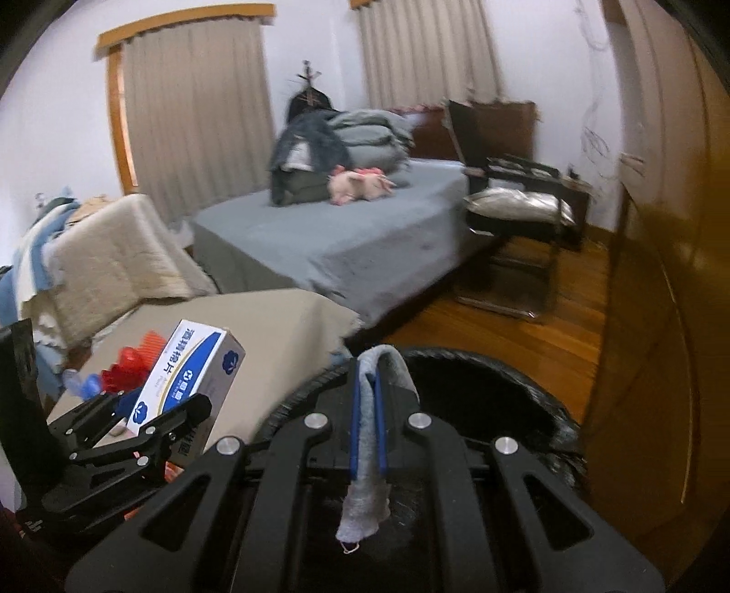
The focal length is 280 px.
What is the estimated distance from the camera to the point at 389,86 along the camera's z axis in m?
2.19

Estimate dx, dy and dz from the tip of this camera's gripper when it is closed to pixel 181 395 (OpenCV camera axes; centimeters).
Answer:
(-12.1, 2.6, 1.6)

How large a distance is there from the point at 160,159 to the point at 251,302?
2.31m

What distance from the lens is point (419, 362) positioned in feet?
1.09

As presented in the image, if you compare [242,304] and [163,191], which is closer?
[242,304]

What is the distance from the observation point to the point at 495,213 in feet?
3.18

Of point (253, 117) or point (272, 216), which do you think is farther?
point (253, 117)

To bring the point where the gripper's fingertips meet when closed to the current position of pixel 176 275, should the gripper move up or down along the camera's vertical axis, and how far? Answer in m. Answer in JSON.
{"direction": "up", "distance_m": 0.092}

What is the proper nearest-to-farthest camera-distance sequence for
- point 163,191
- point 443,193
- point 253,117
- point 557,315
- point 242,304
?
1. point 242,304
2. point 557,315
3. point 443,193
4. point 163,191
5. point 253,117

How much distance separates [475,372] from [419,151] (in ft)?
8.60

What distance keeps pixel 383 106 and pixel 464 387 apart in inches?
115.47

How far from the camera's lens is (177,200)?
198.7cm

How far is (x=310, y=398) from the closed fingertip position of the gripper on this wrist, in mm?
207

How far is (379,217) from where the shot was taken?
3.310ft

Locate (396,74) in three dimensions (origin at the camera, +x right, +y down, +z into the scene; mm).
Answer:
(295, -2189, 2061)

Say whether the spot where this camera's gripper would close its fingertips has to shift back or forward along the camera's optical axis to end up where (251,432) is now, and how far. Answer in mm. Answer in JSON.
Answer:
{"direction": "forward", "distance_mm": 154}

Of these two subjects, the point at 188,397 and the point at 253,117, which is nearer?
the point at 188,397

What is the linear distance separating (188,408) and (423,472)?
0.14 metres

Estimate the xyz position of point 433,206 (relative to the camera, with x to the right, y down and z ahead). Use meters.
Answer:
(0.283, -0.387, 1.110)

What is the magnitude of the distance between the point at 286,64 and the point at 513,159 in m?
2.58

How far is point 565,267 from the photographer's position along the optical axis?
1.42 meters

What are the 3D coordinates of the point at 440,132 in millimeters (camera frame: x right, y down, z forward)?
(673, -1513, 2157)

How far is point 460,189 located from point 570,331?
0.87m

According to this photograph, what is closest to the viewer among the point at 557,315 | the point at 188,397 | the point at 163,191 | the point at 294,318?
the point at 188,397

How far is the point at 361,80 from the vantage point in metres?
2.42

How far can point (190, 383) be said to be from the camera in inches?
5.93

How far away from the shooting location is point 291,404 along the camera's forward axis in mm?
294
